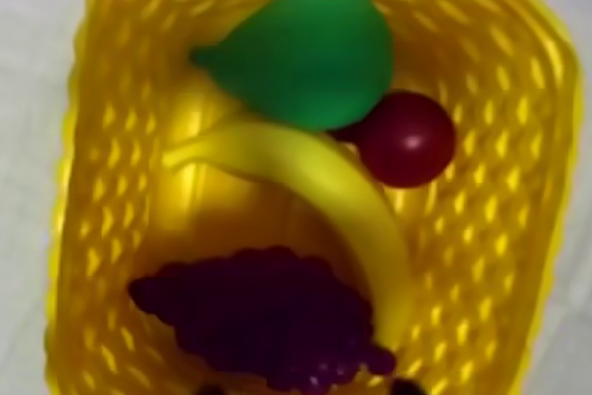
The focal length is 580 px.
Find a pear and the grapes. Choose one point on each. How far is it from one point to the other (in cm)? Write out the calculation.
Pear: at (305, 55), depth ~ 21.4 cm
Grapes: at (259, 311), depth ~ 24.2 cm
Difference in the image plane ~ 10.4 cm
Depth difference = 24.2 - 21.4 = 2.8 cm
Straight-line distance = sqrt(difference in the image plane**2 + depth difference**2) = sqrt(10.4**2 + 2.8**2) = 10.8 cm
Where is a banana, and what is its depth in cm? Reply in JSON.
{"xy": [320, 179], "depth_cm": 24.7}
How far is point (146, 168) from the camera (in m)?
0.24
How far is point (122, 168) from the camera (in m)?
0.22
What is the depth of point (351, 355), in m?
0.26
